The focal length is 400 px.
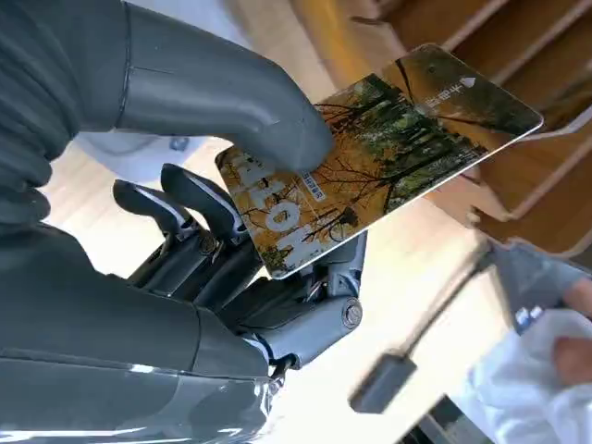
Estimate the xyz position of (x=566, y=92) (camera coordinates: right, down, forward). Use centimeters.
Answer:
(11.6, -5.6, 16.2)

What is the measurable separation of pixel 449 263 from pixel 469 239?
3.1 cm

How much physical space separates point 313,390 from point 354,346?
60 millimetres

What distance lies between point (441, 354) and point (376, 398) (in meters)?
0.106

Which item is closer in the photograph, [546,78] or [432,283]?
[546,78]

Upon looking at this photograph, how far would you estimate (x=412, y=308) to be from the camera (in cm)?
39.6

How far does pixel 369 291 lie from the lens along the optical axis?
35.2 centimetres

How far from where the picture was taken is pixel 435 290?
0.404 m

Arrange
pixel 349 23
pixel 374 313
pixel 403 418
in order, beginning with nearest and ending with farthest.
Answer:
pixel 349 23 → pixel 374 313 → pixel 403 418

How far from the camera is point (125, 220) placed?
0.748 ft

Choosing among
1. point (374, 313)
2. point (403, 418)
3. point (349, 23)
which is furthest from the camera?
point (403, 418)

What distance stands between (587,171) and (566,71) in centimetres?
5.5

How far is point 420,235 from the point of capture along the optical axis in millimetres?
350

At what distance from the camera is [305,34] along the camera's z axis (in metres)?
0.222

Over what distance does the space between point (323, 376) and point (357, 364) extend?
0.039 m

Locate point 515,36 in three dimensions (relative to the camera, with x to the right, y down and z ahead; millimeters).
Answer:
(96, -81, 168)

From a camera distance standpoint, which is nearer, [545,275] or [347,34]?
[347,34]

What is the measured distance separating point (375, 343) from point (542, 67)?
291mm

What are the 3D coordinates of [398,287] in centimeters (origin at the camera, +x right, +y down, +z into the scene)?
(9.7, 6.2, 37.1)

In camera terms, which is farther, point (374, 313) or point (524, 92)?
point (374, 313)

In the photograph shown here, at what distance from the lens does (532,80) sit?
17.6 cm

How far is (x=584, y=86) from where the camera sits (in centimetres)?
15.9

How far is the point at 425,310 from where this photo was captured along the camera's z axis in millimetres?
408
